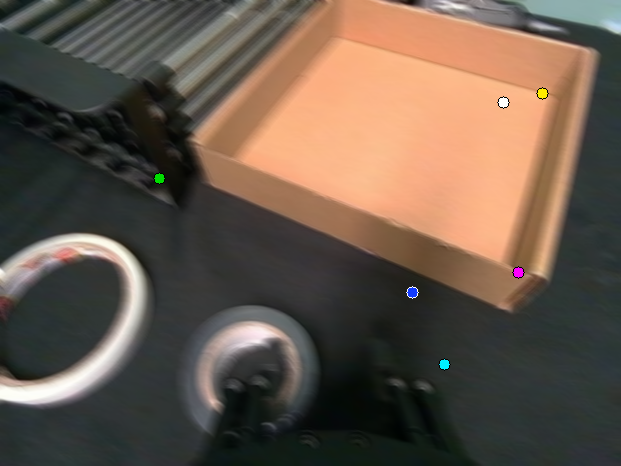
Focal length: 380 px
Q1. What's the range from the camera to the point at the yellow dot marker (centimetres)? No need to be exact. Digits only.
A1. 30

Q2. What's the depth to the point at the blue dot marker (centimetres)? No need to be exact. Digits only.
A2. 21

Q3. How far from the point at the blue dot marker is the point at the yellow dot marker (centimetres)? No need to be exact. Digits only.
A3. 21

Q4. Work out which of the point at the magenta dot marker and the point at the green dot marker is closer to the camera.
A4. point at the magenta dot marker

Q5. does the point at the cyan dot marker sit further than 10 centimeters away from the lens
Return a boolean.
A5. True

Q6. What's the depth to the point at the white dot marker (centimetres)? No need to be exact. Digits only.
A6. 29

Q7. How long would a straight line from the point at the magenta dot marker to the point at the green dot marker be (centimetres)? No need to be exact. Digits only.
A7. 20

